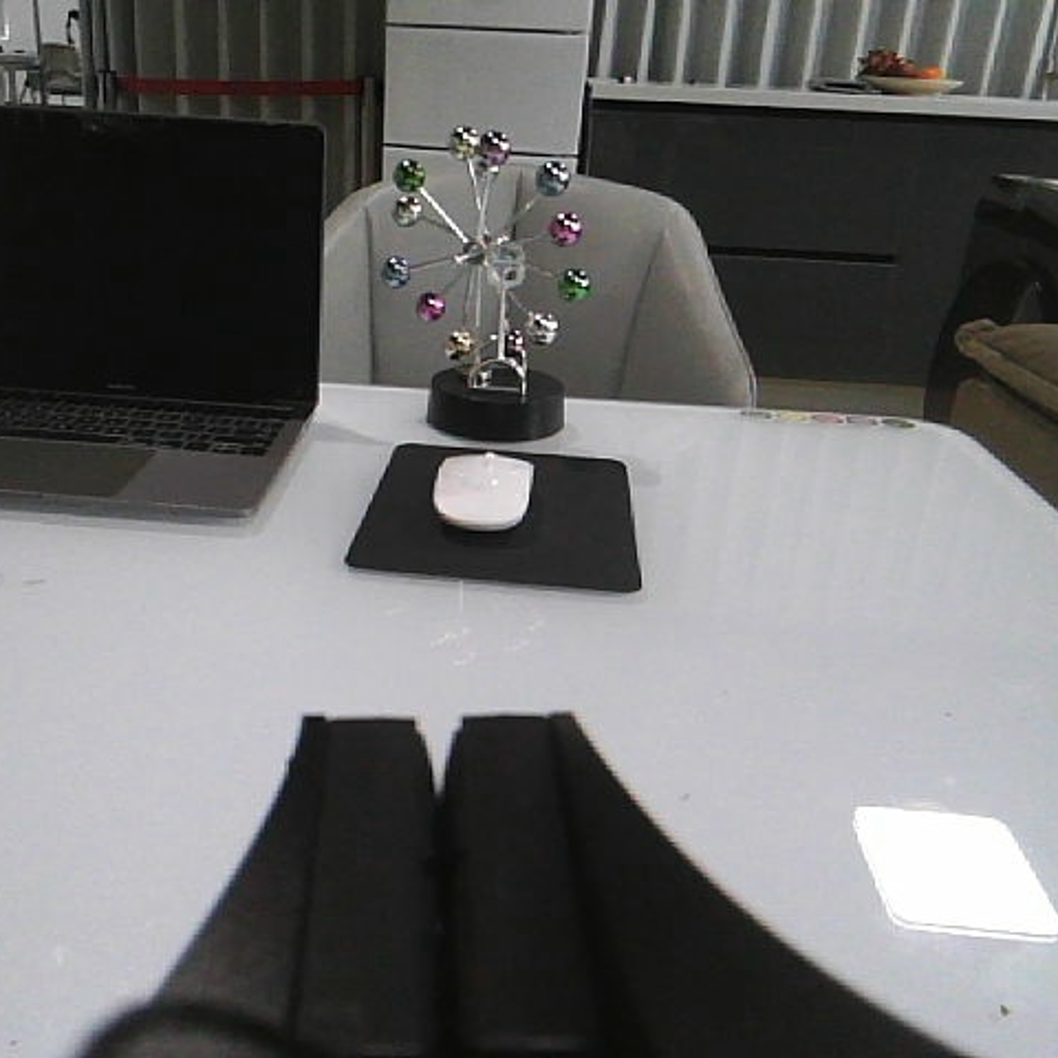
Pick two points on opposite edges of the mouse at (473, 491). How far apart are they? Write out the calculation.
Actual size ≈ 5.8 cm
Endpoints: (435, 491), (530, 491)
Apparent size = 530 − 435 = 95 px
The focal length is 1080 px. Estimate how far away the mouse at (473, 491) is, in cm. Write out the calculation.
Distance = focal length × actual size / apparent size = 1080 × 5.8 / 95 = 65.9 cm
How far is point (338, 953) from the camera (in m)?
0.079
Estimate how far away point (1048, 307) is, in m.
1.828
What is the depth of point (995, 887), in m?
0.392
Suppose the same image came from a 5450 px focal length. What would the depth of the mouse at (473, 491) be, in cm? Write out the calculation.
Distance = focal length × actual size / apparent size = 5450 × 5.8 / 95 = 332.7 cm
